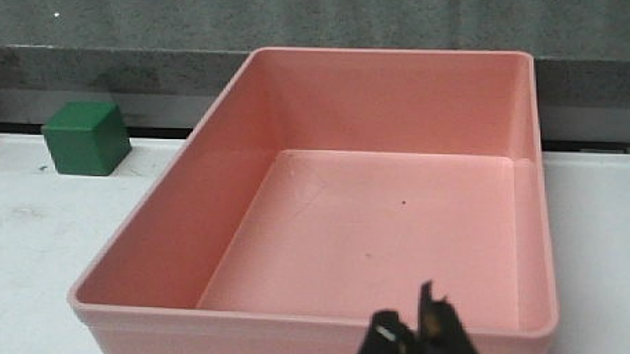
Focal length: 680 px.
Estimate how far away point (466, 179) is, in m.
0.593
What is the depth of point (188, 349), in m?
0.348
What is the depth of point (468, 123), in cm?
60.7
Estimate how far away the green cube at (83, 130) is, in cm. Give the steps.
Actual span ≈ 7.2 cm
Edge pixels: (74, 102), (99, 175)
Apparent span = √((99 − 74)² + (175 − 102)²) = 77 px
Depth = focal length × actual span ÷ apparent span = 680 × 7.2 ÷ 77 = 63.6 cm
